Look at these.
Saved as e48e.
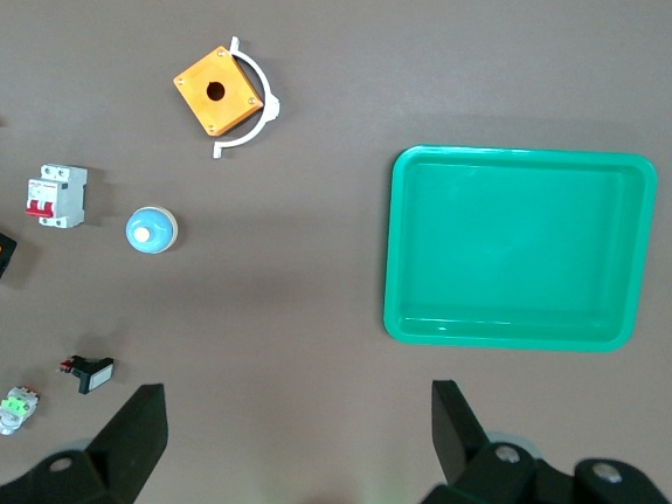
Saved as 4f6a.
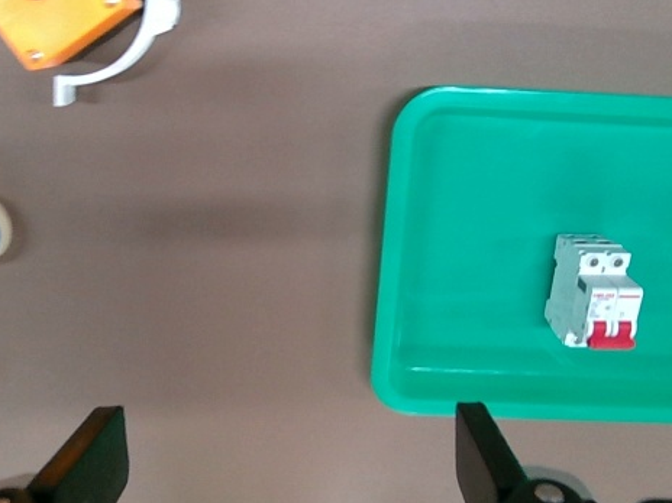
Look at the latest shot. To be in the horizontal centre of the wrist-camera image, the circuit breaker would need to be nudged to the left.
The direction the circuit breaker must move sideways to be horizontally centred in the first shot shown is right.
